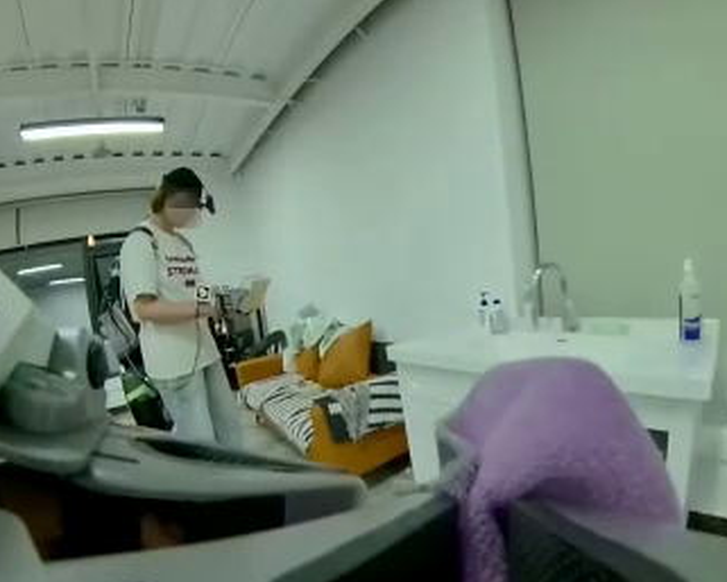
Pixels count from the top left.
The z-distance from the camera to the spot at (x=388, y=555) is 2.7 inches.
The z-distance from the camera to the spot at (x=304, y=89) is 112.5 inches.
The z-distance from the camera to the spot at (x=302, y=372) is 102.1 inches.
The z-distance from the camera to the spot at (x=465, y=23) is 55.3 inches.
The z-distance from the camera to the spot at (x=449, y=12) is 58.3 inches.
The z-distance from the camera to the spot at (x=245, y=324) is 167.7 inches.
